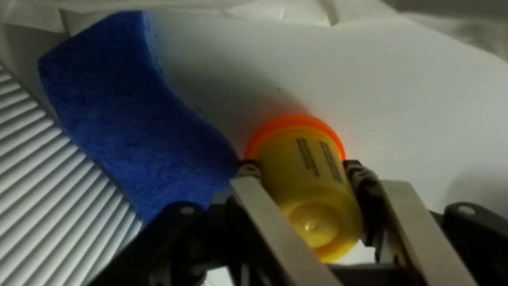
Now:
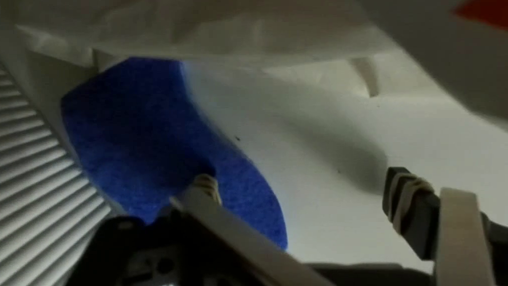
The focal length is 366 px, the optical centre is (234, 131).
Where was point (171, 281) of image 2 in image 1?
on the gripper
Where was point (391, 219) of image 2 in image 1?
moved
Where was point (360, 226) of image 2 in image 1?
hidden
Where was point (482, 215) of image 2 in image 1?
on the gripper
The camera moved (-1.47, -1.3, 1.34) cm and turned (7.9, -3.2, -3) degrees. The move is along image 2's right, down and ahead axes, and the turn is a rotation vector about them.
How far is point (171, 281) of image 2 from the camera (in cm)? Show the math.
In image 1: it moves with the camera, so can't triangulate
Estimated depth ≈ 11.3 cm
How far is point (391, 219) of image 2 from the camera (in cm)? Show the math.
In image 1: it moved, so can't triangulate
Estimated depth ≈ 16.1 cm
